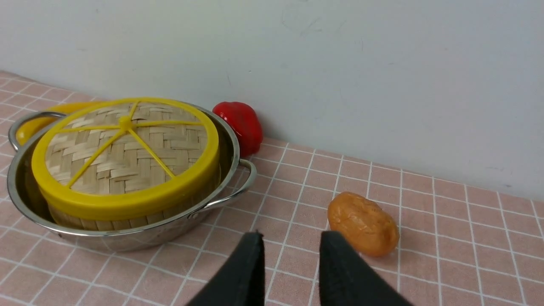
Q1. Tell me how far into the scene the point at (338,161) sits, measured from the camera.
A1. about 0.631 m

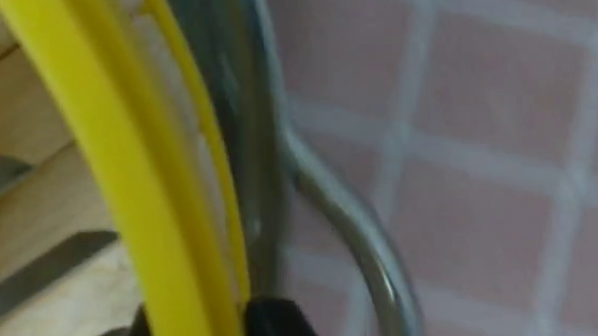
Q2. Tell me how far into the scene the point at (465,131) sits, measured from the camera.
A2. about 0.269 m

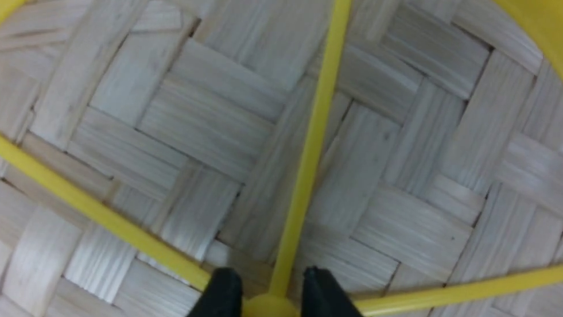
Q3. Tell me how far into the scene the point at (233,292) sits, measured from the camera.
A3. about 0.101 m

